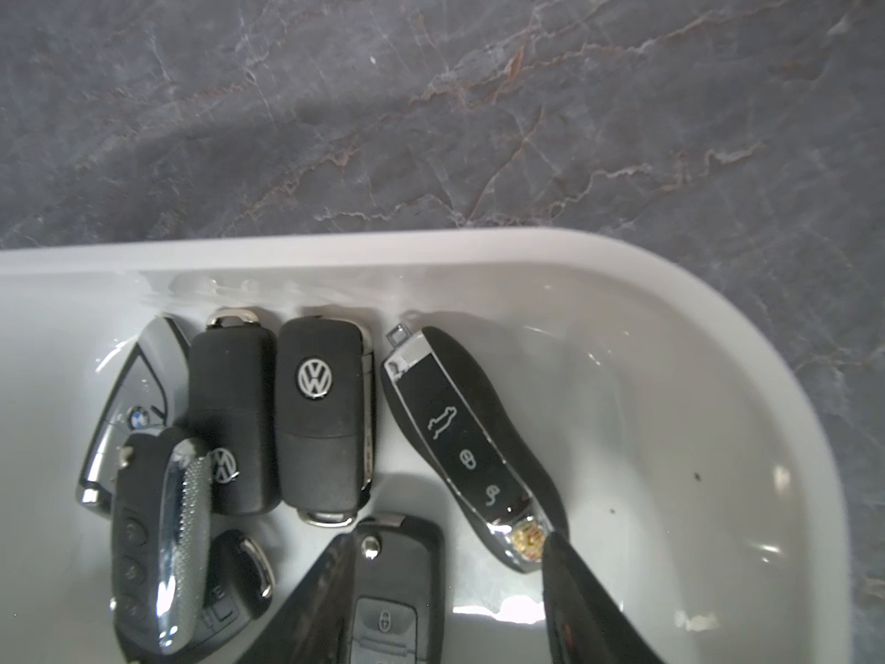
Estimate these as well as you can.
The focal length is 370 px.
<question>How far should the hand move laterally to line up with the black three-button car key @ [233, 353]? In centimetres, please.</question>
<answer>Probably 7.7 centimetres left.</answer>
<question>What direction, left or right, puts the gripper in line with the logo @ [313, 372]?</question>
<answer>For the logo @ [313, 372], it's left.</answer>
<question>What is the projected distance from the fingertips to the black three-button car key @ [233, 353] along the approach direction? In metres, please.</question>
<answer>0.050 metres more.</answer>
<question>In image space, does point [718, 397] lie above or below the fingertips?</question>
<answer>In the shot, point [718, 397] is above the fingertips.</answer>
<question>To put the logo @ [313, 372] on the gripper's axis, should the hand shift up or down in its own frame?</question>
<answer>Move the gripper up.</answer>
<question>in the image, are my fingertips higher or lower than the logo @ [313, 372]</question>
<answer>In the image, the fingertips appear lower than the logo @ [313, 372].</answer>
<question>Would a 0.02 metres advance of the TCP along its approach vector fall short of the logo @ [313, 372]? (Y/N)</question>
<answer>Y</answer>
